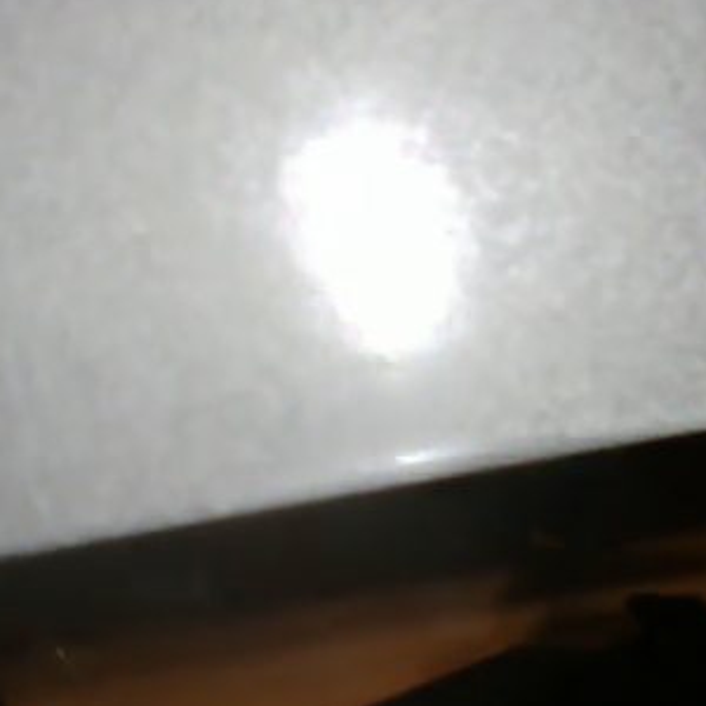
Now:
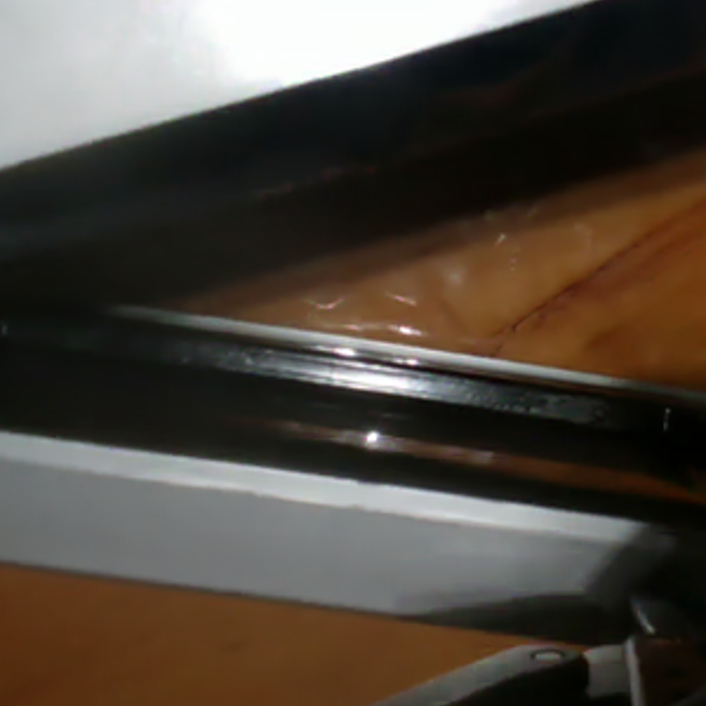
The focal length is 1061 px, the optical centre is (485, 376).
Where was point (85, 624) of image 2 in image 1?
out of view
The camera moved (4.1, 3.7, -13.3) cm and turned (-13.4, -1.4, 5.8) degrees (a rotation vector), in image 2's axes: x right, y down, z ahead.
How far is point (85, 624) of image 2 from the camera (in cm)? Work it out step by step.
Same point in image 1: out of view, so can't triangulate
Estimated depth ≈ 50.5 cm
